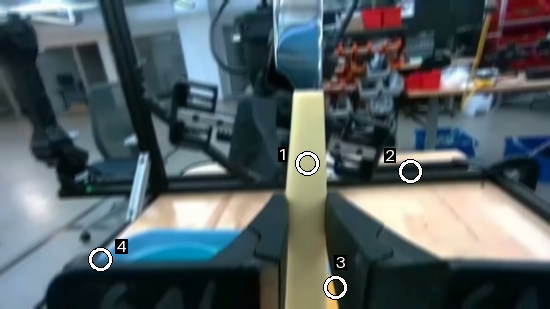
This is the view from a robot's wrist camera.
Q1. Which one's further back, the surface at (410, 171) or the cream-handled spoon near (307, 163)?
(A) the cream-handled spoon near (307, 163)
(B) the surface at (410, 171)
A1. B

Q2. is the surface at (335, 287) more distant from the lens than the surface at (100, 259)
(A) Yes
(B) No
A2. B

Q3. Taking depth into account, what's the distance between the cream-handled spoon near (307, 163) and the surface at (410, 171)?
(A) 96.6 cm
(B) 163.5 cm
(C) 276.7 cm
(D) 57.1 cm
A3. D

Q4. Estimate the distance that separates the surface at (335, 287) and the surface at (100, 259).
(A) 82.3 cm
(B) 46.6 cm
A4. B

